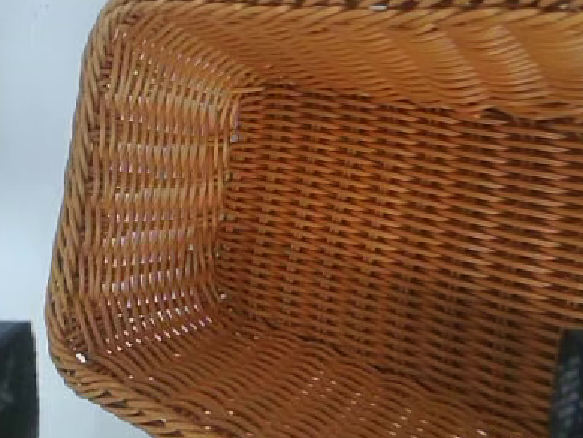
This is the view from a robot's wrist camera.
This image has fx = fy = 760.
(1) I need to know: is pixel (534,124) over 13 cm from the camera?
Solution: Yes.
